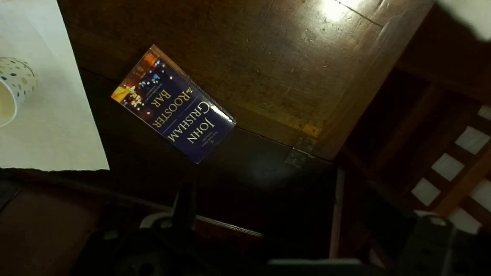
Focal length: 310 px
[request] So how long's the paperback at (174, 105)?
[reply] 19.3 cm
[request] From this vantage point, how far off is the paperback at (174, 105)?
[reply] 52.7 cm
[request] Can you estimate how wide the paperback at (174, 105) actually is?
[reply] 10.9 cm
